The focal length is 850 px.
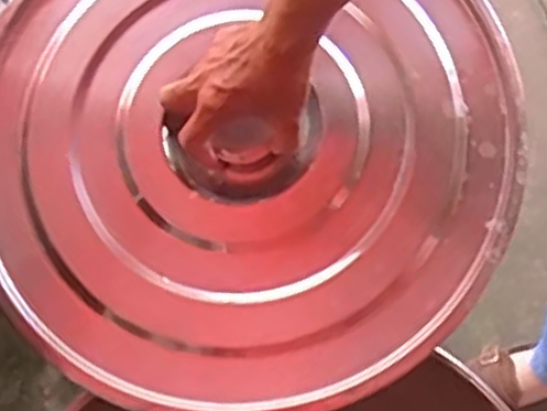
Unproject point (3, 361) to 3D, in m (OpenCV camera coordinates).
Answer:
(-0.397, 0.227, 1.313)

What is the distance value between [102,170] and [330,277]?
0.217 m

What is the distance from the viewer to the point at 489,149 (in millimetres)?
700

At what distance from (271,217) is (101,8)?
245 millimetres

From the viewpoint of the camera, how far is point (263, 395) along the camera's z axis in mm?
671

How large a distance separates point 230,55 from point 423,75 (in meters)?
0.171

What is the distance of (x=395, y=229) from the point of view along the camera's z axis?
690 millimetres

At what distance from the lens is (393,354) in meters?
0.665

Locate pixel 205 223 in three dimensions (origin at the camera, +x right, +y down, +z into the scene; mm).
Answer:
(-56, 14, 720)

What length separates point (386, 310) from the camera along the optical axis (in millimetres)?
676

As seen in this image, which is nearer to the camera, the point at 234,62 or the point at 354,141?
the point at 234,62

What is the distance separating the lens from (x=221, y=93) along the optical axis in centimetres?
65.1

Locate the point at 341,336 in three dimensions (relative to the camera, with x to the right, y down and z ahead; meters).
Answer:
(0.054, 0.101, 0.676)

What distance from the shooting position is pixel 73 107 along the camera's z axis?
28.95 inches

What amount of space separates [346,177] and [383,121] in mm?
57

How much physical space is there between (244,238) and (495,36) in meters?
0.276

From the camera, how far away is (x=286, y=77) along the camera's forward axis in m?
0.632

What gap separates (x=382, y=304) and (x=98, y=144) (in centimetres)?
27.8

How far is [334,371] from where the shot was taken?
2.196ft
